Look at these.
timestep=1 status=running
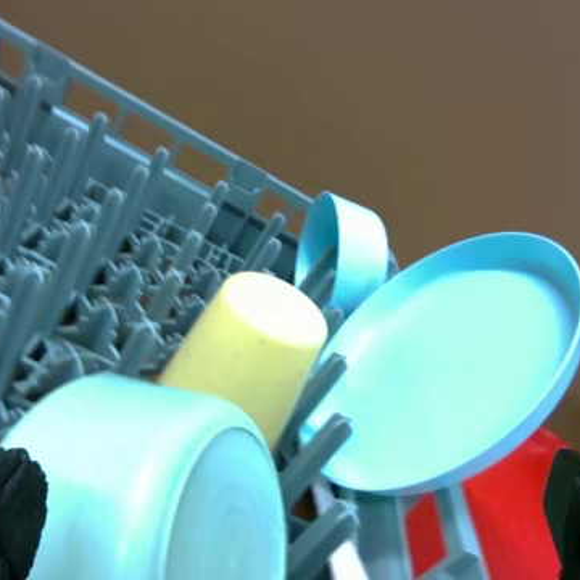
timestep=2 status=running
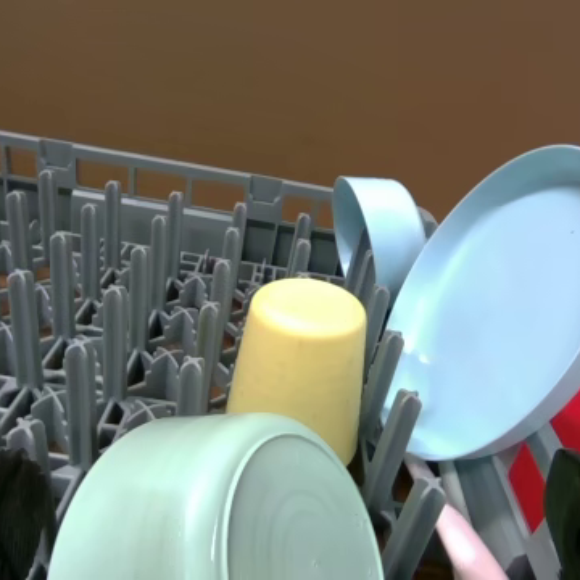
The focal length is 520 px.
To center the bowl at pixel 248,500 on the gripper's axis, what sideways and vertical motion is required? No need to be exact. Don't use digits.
One inch left, then two inches down.
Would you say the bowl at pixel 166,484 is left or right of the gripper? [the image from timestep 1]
Left.
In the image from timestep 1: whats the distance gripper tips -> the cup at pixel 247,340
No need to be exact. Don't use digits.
Six inches.
